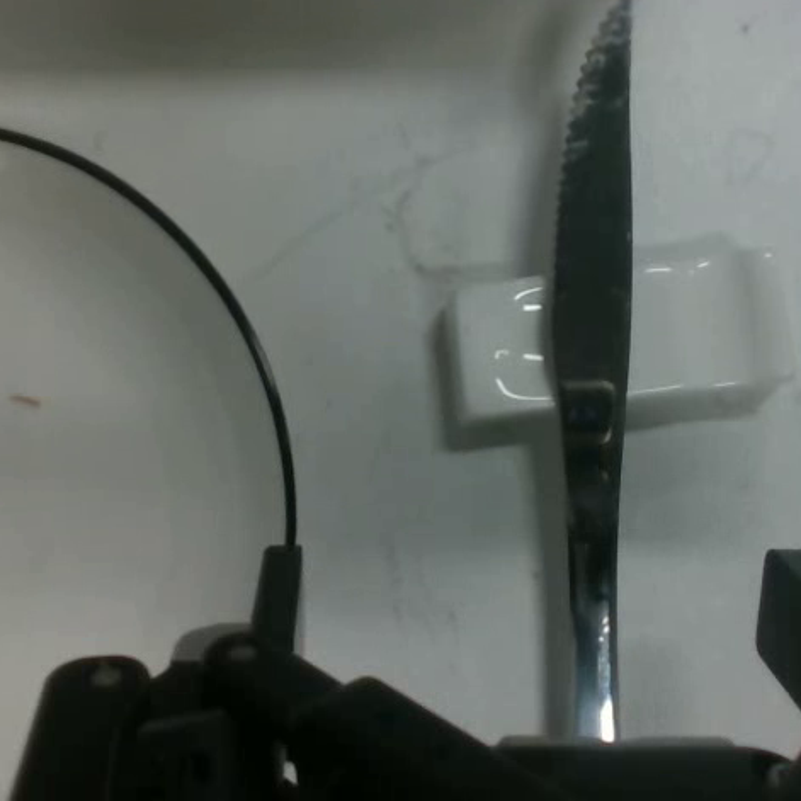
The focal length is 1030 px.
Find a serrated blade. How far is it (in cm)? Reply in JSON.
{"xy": [594, 249], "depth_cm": 22.7}
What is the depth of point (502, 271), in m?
0.245
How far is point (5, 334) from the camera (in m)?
0.250
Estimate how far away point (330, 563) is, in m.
0.239
